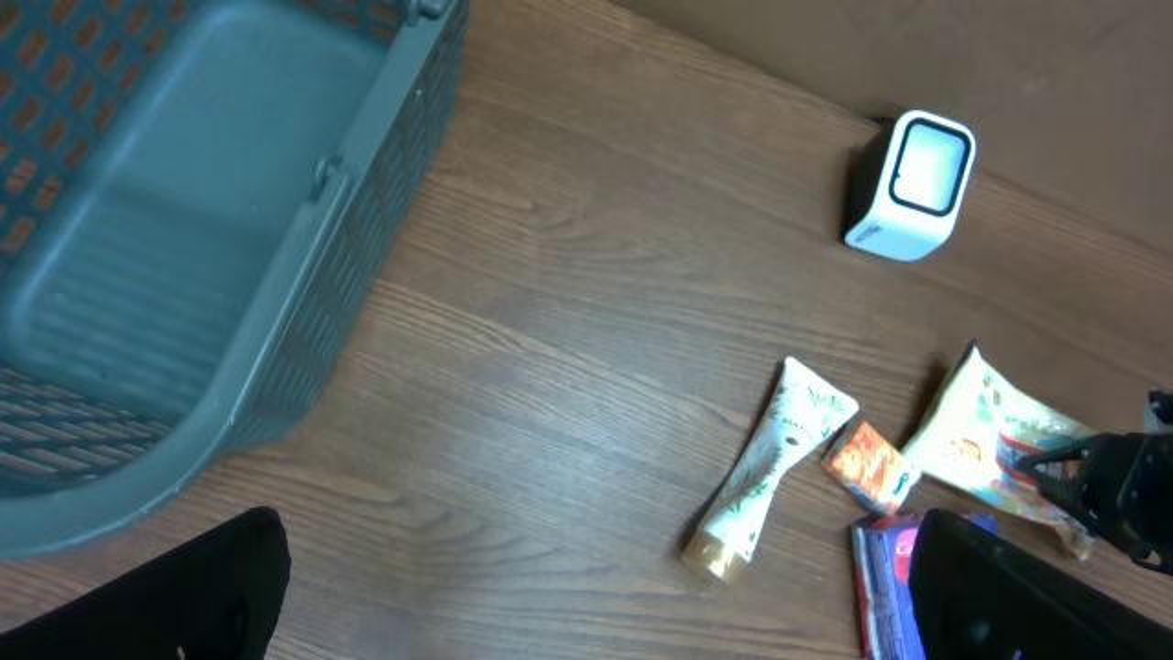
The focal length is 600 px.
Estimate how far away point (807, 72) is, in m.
0.648
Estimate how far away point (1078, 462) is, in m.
0.525
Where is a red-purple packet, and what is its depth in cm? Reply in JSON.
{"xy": [882, 538], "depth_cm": 52.1}
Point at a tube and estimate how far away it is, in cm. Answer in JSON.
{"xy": [812, 409], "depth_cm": 53.2}
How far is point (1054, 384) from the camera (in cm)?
63.7
